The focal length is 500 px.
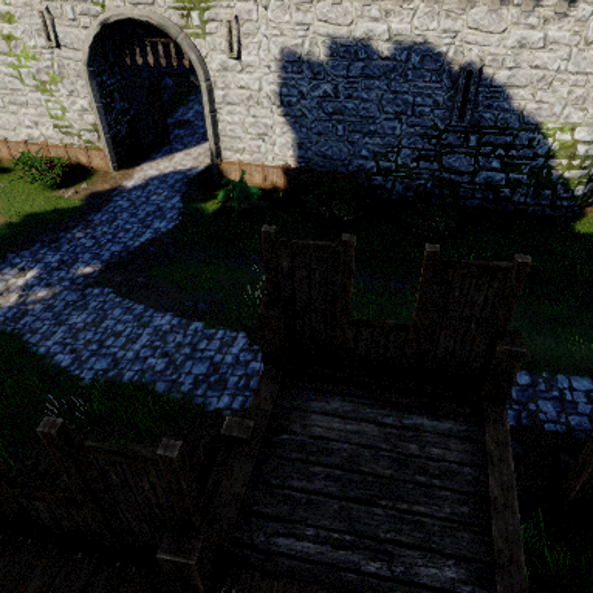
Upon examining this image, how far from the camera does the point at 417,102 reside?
17.6 metres

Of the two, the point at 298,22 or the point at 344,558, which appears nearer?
the point at 344,558

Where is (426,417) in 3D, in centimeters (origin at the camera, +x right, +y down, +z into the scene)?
(172, 157, 651)

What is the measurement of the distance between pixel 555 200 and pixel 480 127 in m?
4.28

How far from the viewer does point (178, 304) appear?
48.6 feet

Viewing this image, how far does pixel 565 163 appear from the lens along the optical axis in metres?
17.8

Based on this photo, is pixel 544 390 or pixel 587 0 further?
pixel 587 0

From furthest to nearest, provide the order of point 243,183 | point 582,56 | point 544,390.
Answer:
point 243,183 > point 582,56 > point 544,390

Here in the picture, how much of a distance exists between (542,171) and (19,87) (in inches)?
850

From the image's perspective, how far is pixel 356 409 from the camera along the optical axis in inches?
261

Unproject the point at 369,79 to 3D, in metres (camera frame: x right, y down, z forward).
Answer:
(2.67, -7.84, 17.49)

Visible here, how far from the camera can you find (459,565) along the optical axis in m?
5.17

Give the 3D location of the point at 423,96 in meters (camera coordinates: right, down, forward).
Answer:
(4.62, -7.22, 17.44)

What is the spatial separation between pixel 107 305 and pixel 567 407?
1257 cm

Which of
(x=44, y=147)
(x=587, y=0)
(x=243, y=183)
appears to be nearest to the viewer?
(x=587, y=0)

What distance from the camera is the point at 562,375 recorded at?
1006cm

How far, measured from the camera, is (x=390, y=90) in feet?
57.6

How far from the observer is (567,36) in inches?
599

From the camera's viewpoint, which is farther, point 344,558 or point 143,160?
point 143,160

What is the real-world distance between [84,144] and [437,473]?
845 inches

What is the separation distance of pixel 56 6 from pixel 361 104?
12.0m

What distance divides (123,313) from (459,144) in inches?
524

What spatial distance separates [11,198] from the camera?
20.8m
